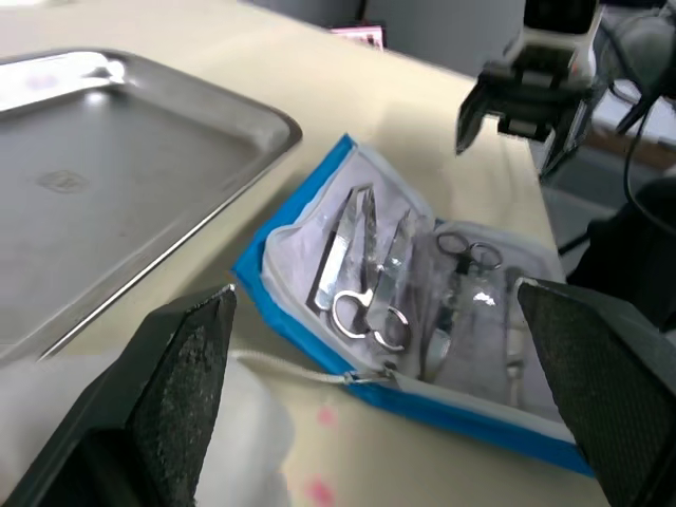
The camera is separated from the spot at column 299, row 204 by 21.2 cm.
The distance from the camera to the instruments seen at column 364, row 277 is 22.4 cm.
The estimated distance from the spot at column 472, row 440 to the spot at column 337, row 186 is 14.9 cm.
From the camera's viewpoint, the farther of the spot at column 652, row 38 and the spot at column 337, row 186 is the spot at column 652, row 38.
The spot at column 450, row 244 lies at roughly 28.4 cm from the camera.
